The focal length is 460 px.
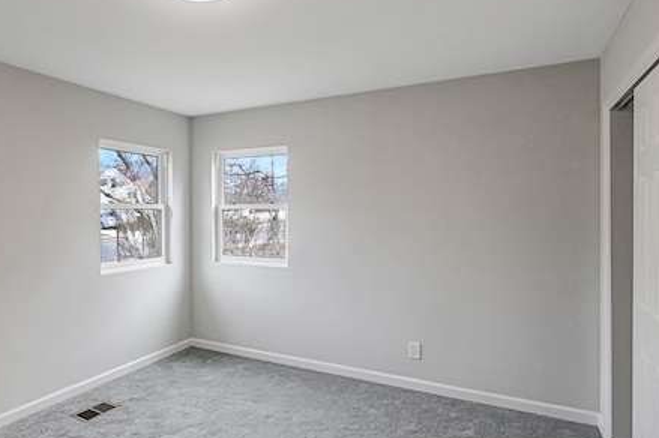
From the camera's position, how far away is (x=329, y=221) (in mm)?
4099

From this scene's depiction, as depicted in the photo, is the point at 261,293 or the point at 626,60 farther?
the point at 261,293

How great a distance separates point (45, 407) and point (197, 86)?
2.71 meters

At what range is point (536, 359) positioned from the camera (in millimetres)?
3480

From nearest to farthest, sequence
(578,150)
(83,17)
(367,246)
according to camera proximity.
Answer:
1. (83,17)
2. (578,150)
3. (367,246)

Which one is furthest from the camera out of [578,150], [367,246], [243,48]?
[367,246]

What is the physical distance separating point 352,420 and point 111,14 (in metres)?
2.93

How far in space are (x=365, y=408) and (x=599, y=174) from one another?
227 centimetres

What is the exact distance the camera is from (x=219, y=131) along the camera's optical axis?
456cm

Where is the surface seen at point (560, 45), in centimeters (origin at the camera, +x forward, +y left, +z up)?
(303, -139, 106)

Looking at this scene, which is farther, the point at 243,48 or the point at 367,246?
the point at 367,246

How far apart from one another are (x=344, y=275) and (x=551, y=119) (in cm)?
195

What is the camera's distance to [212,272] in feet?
15.1

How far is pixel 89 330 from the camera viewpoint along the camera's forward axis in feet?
11.4

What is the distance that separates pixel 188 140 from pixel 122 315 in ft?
6.34

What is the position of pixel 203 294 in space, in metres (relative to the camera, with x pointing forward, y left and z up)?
(4.66, 1.34, -0.80)

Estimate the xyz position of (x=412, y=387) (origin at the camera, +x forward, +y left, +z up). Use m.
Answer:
(3.81, -0.65, -1.38)

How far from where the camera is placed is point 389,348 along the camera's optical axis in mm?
3892

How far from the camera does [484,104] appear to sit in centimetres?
360

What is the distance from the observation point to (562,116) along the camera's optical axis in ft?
11.1

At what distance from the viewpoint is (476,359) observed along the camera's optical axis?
3.64m

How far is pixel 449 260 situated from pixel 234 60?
7.20 ft

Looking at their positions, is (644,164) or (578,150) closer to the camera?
(644,164)
